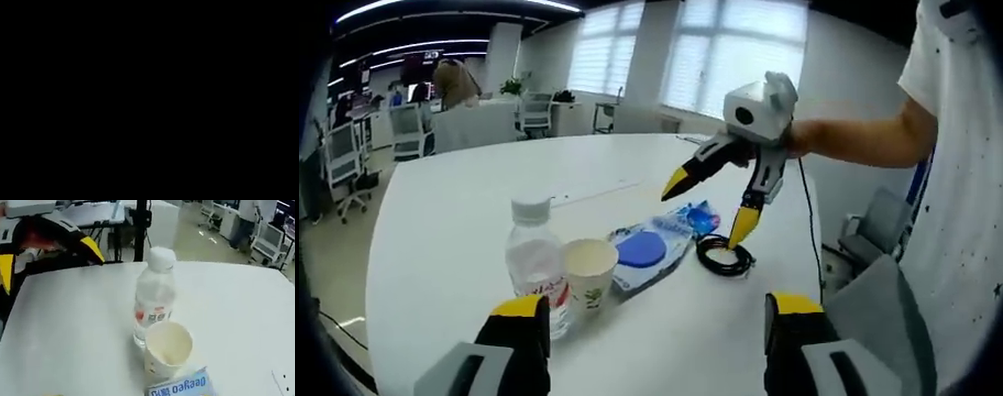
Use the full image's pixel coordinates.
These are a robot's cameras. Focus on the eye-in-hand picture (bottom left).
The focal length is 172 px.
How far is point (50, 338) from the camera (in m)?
0.316
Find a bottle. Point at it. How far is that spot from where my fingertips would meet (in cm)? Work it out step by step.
Where the fingertips would meet: at (142, 391), depth ≈ 12.8 cm
Bottle: at (153, 307), depth ≈ 22.8 cm
Ahead = object depth - fingertip depth = 22.8 - 12.8 = 10.0 cm
Right of the fingertips ≈ 2.2 cm
Down from the fingertips ≈ -7.5 cm
Straight-line distance = √(ahead² + right² + down²) = √(10.0² + 2.2² + (-7.5)²) = 12.7 cm
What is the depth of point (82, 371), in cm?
27.4
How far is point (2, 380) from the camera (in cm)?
24.0
